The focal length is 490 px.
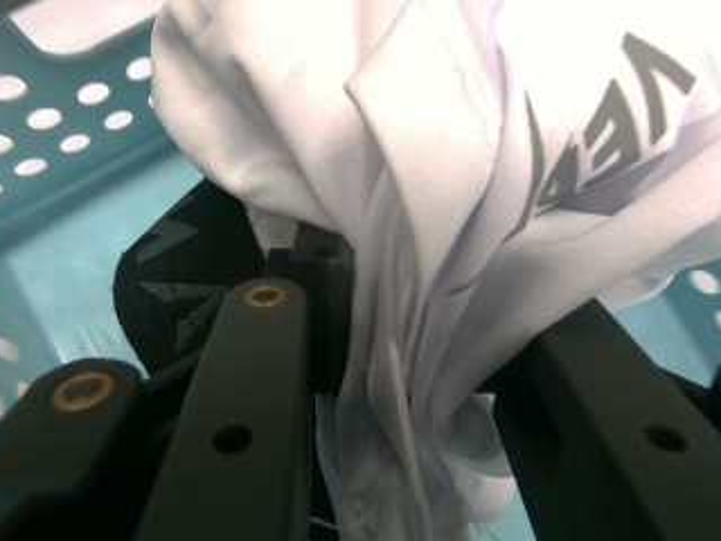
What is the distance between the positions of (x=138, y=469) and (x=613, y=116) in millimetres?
77

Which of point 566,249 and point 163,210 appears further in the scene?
point 163,210

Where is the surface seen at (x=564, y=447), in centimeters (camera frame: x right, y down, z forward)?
(2.6, 2.3, 6.3)

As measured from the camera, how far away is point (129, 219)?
0.562ft

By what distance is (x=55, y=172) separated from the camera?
157 millimetres

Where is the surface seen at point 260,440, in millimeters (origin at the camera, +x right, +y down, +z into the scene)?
(-11, 18, 53)

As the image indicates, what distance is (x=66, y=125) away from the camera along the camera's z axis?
0.464ft

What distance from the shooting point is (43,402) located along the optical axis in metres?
0.06

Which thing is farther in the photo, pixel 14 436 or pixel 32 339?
pixel 32 339

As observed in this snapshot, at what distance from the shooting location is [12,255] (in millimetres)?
165

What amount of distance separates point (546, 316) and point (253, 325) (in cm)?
4.3

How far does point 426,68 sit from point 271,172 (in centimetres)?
3.8

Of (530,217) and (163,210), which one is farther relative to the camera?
(163,210)

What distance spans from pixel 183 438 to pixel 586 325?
0.06m

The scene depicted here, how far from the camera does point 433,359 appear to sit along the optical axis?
0.250 ft

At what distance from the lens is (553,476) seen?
6.6 centimetres

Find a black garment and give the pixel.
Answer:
(183, 280)

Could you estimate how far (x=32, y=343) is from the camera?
0.15 m
